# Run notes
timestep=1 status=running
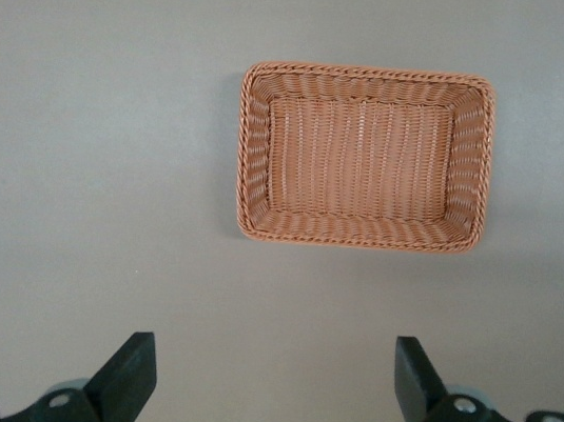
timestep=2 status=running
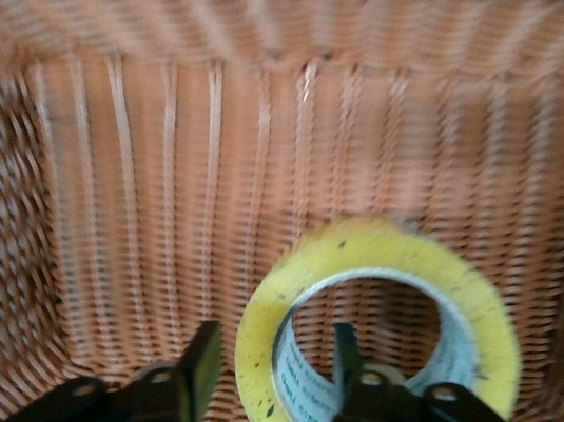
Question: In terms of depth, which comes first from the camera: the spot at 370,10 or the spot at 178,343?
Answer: spot at 370,10

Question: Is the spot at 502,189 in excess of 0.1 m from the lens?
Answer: Yes

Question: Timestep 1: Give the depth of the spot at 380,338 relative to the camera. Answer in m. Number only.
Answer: 0.647

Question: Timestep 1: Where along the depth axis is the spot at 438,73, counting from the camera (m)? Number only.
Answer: 0.533

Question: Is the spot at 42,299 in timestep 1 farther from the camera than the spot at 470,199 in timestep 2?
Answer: Yes

